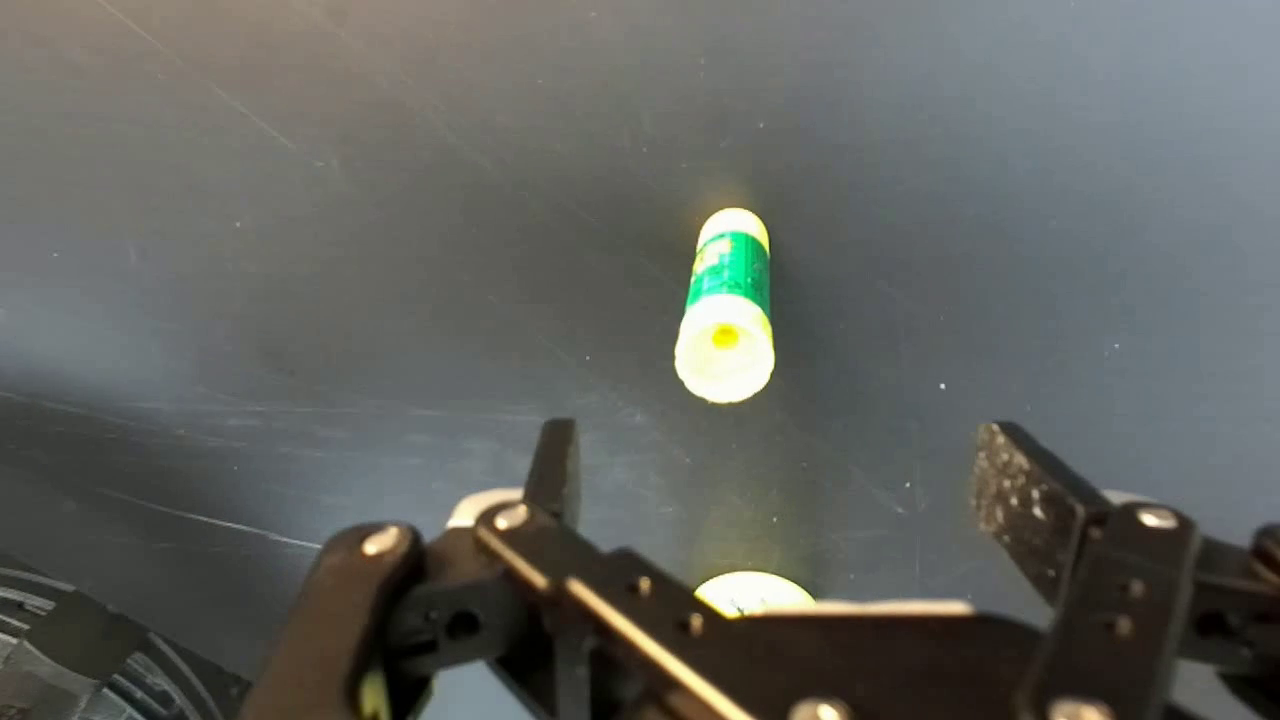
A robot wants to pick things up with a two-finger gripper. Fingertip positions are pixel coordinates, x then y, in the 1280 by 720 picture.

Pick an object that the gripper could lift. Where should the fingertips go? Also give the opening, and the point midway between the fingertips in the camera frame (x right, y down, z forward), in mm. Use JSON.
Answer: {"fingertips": [[653, 313], [803, 324]], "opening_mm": 52, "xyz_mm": [29, -16, 254]}

